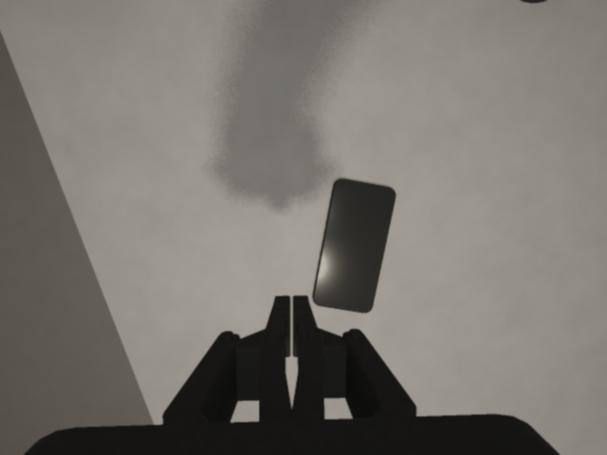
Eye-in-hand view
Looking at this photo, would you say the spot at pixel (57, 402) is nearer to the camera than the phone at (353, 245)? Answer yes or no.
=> No
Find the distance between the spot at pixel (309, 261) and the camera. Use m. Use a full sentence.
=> From where the picture was taken, the spot at pixel (309, 261) is about 0.339 m away.
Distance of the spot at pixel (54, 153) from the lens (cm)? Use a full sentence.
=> From the viewpoint of this photo, the spot at pixel (54, 153) is 31.8 cm away.
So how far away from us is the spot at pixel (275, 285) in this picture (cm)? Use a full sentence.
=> Along the camera's viewing axis, the spot at pixel (275, 285) is 34.1 cm out.
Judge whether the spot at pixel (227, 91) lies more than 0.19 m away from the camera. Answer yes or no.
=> Yes
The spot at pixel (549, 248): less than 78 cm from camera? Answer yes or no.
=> Yes
